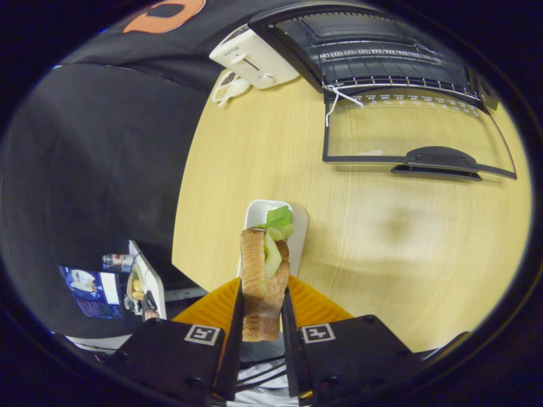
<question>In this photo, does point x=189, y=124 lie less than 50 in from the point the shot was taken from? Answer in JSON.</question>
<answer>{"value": true}</answer>
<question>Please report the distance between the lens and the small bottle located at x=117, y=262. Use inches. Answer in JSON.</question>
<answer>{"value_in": 21.9}</answer>
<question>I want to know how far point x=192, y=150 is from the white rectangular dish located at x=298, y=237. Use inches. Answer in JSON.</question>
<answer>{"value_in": 17.7}</answer>
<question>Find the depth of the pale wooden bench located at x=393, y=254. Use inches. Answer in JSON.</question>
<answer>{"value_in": 6.8}</answer>
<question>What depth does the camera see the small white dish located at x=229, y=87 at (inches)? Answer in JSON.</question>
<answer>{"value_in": 15.0}</answer>
